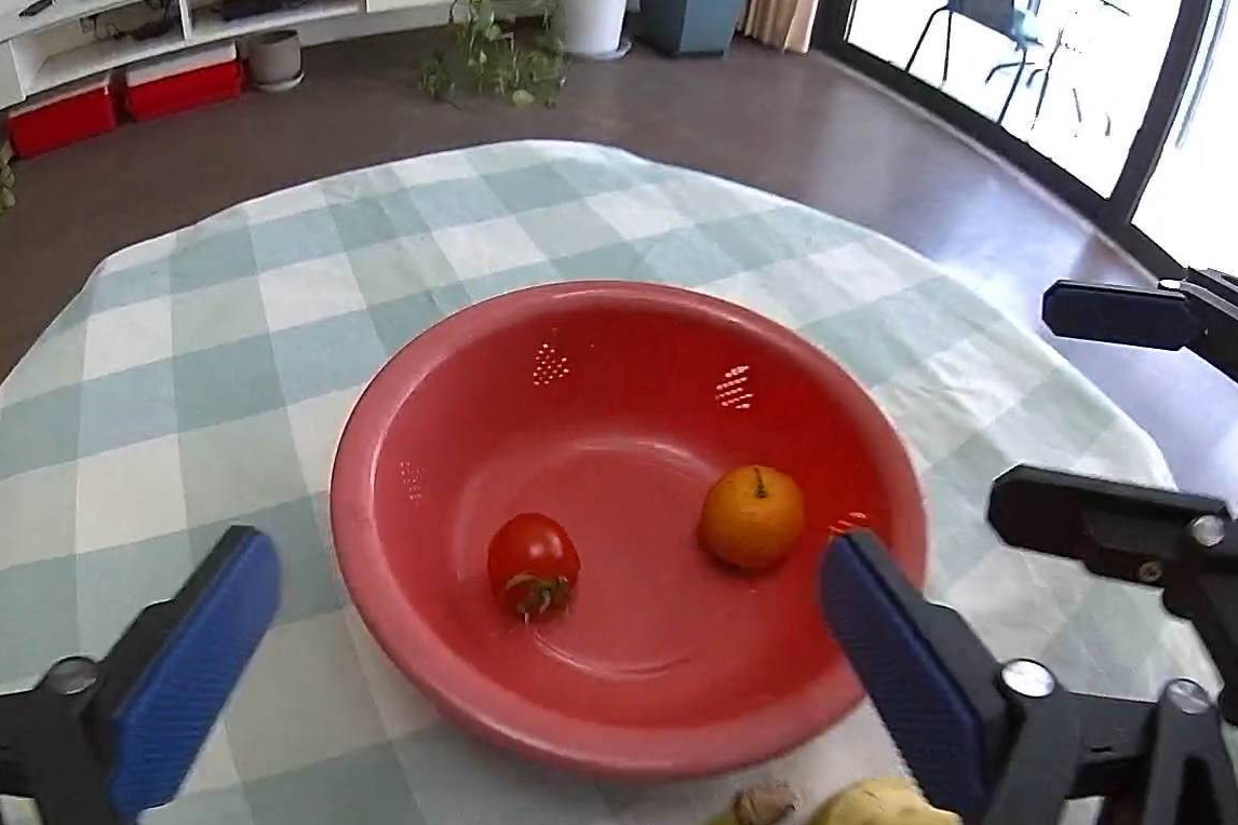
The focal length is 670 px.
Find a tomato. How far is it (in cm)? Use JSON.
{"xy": [534, 559], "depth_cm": 21.2}
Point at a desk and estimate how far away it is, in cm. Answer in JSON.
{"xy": [159, 347], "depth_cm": 30.8}
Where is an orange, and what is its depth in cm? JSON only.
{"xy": [750, 516], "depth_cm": 22.7}
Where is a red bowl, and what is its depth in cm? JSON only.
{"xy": [353, 509], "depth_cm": 18.9}
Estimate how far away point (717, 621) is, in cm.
22.5
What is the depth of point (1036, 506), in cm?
10.6
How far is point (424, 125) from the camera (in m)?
1.59
